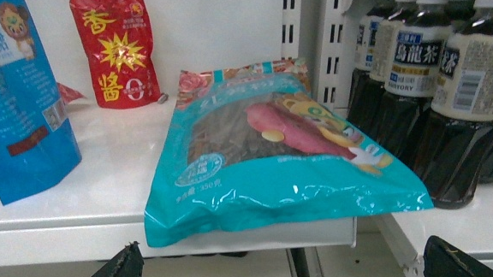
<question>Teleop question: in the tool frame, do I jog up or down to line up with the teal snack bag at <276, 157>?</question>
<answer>down</answer>
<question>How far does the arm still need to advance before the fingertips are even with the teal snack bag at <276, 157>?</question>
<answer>approx. 6.4 inches</answer>
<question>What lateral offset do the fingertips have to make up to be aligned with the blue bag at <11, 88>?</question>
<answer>left: 7.9 inches</answer>
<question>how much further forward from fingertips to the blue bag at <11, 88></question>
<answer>approx. 8.1 inches</answer>
